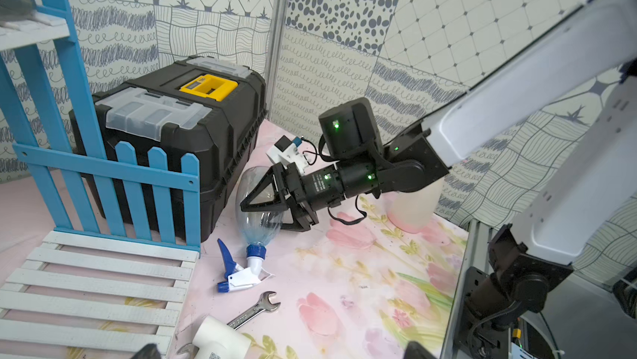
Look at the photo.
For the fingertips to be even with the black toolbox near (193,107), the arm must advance 0.336 m.
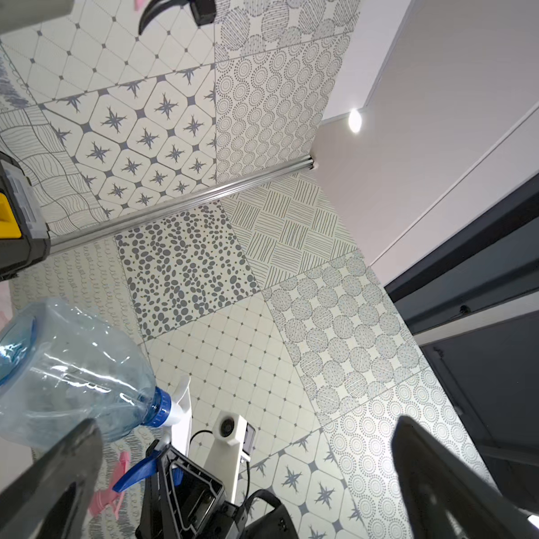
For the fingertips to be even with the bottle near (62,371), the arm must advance 0.078 m.
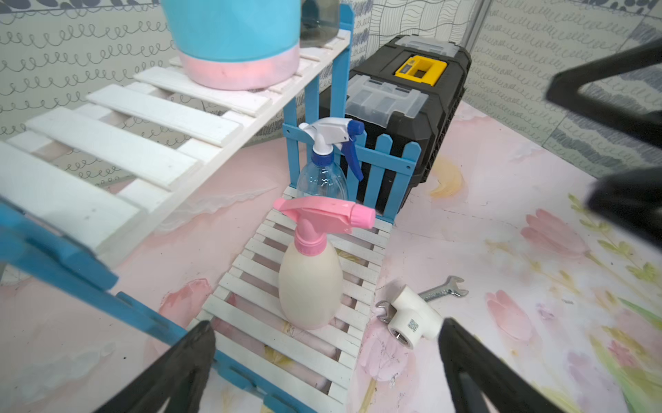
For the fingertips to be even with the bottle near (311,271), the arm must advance 0.112 m.
